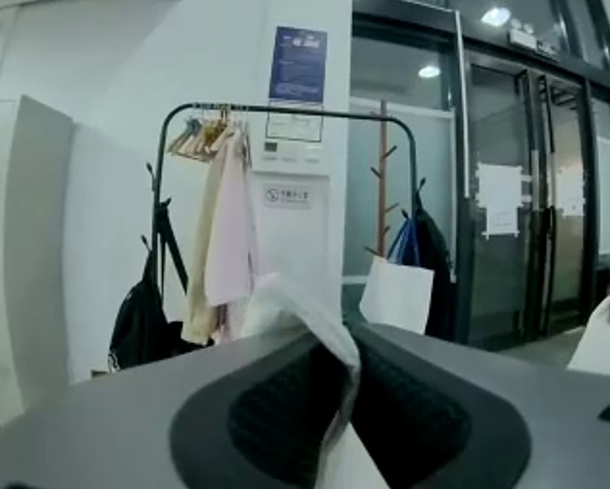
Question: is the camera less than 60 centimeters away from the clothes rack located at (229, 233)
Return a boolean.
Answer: false

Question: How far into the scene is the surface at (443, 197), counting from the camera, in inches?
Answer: I'd say 79.0 inches.

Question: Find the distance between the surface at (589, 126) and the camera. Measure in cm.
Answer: The depth is 195.8 centimeters.

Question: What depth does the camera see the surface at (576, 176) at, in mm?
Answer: It's 2069 millimeters away.

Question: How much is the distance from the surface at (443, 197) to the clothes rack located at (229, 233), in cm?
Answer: The distance is about 170.9 centimeters.

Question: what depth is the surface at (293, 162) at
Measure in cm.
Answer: About 148.5 centimeters from the camera.

